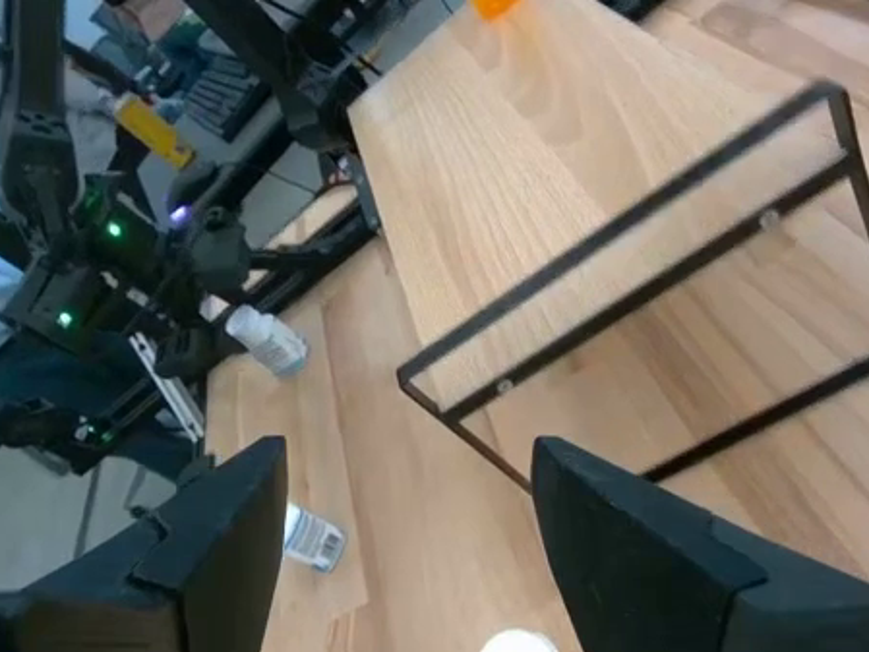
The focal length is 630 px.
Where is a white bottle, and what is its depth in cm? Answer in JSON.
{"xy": [266, 335], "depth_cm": 66.7}
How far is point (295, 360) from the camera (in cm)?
68.8
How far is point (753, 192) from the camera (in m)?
0.247
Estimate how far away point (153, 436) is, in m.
0.898
